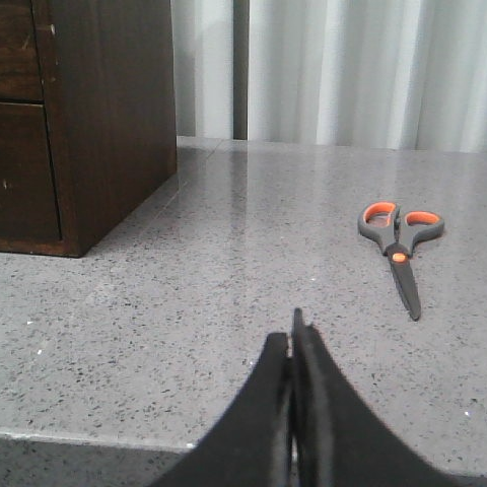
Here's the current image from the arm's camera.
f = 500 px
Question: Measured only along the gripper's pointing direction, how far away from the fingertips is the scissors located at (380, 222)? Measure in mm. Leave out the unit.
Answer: 355

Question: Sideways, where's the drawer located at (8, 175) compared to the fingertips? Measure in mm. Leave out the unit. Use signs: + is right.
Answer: -198

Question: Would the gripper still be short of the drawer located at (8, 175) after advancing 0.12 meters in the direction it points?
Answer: yep

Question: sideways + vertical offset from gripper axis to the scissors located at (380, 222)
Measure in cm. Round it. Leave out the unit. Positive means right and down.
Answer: (9, 9)

